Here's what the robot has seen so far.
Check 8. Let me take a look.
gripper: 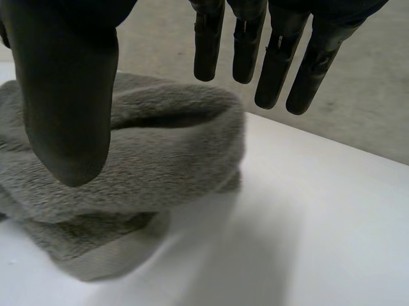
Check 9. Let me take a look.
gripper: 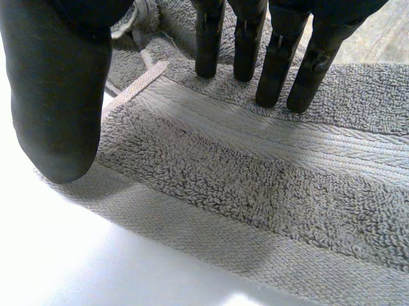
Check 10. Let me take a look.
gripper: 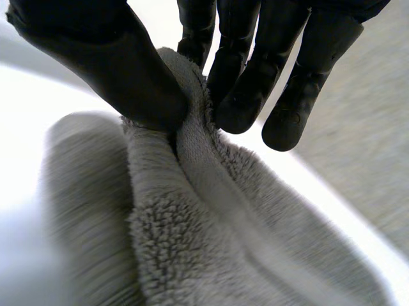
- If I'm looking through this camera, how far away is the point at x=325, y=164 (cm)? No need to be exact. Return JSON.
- {"estimate_cm": 62}
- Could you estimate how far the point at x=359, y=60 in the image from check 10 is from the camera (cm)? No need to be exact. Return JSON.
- {"estimate_cm": 59}
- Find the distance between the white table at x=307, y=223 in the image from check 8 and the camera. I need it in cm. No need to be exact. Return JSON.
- {"estimate_cm": 33}
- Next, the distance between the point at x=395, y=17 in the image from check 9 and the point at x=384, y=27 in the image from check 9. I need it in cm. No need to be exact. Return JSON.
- {"estimate_cm": 2}
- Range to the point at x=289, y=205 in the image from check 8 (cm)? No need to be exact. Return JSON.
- {"estimate_cm": 36}
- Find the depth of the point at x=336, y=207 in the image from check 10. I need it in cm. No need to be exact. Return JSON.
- {"estimate_cm": 50}
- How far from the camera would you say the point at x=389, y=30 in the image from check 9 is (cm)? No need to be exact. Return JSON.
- {"estimate_cm": 51}
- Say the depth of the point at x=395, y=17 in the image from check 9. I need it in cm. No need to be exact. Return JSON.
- {"estimate_cm": 50}
